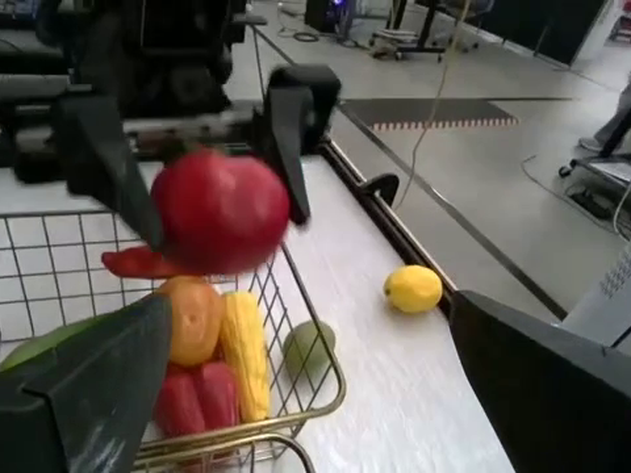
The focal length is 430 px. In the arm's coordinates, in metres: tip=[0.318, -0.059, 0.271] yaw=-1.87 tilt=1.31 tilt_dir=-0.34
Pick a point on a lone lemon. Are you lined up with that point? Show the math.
Lone lemon: at (413, 288)
Going straight down, the gripper lands: below the image
Offset right in the image: about 0.172 m
Offset up in the image: about 0.271 m
Image right, in the arm's axes = (cos(yaw), sin(yaw)) = (cos(-1.87), sin(-1.87)) = (-0.295, -0.956)
Image up, in the arm's axes = (-sin(yaw), cos(yaw)) = (0.956, -0.295)
Move = offset right * image right + offset up * image up = 0.172 * (-0.295, -0.956) + 0.271 * (0.956, -0.295) = (0.208, -0.244) m
New position = tip + move = (0.318, -0.059) + (0.208, -0.244) = (0.526, -0.303) m
Distance to move = sqrt(0.208^2 + (-0.244)^2) = 0.321 m
Lined up (within 0.02 m)? 0.321 >= 0.02, so no
